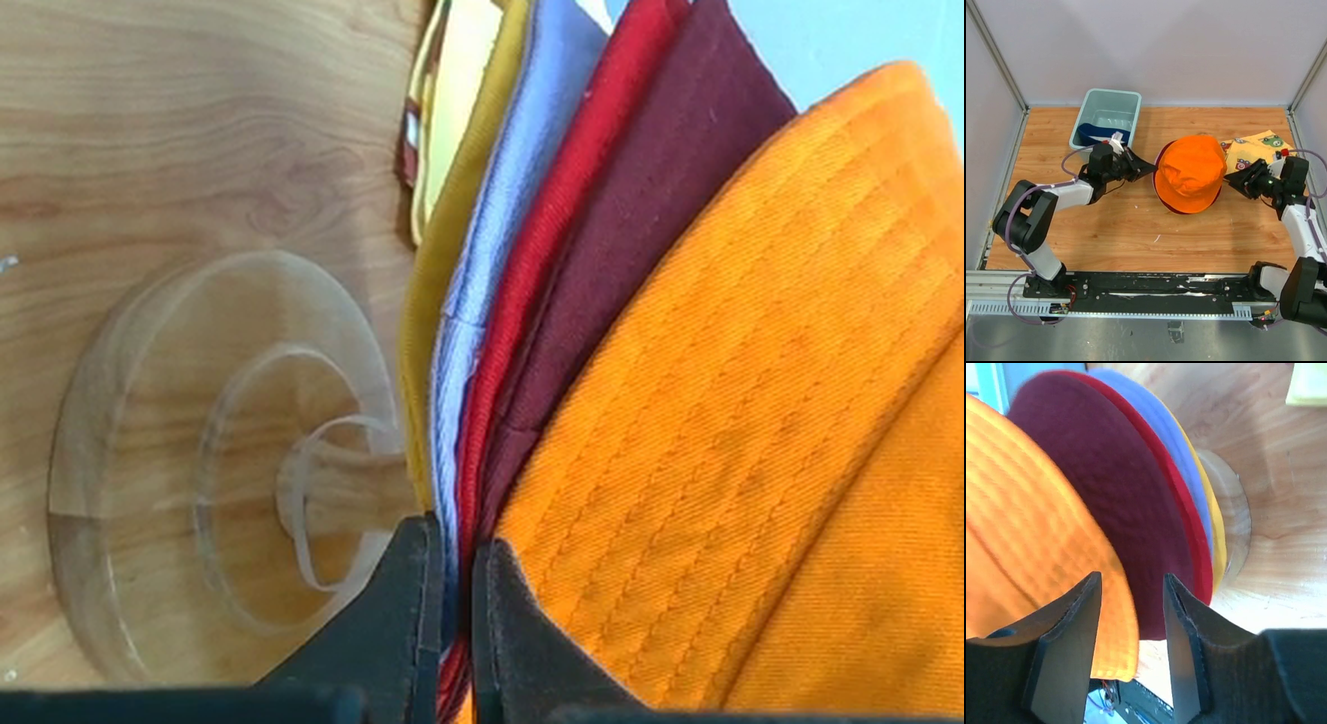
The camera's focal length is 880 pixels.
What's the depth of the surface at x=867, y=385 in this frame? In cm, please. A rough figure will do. 16
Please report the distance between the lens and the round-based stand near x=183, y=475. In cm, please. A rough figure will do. 24
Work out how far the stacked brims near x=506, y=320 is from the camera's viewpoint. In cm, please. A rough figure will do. 14
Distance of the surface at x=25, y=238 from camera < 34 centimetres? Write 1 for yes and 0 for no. 1
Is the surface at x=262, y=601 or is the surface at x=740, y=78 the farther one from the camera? surface at x=262, y=601
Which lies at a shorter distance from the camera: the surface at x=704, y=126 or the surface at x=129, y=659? surface at x=704, y=126
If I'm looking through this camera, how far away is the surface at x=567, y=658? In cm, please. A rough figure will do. 9
